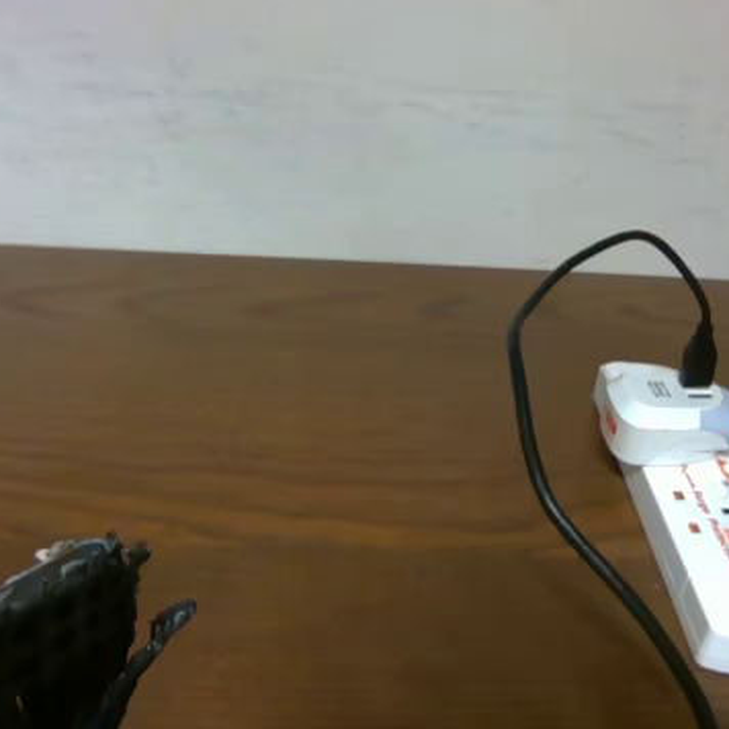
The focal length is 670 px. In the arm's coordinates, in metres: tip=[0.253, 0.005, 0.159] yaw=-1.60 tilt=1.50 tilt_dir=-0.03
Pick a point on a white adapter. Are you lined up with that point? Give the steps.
White adapter: at (725, 545)
Where the gripper would land if it went straight down: below the picture
Offset right in the picture ~ 0.131 m
Offset up in the picture ~ 0.162 m
Picture right, in the arm's axes = (cos(yaw), sin(yaw)) = (cos(-1.60), sin(-1.60)) = (-0.029, -1.000)
Picture up, in the arm's axes = (-sin(yaw), cos(yaw)) = (1.000, -0.029)
Move = offset right * picture right + offset up * picture up = 0.131 * (-0.029, -1.000) + 0.162 * (1.000, -0.029) = (0.158, -0.136) m
Goal = tip + move = (0.253, 0.005) + (0.158, -0.136) = (0.411, -0.131) m
Distance to move = sqrt(0.158**2 + (-0.136)**2) = 0.208 m
Lined up (within 0.02 m)? 0.208 >= 0.02, so no
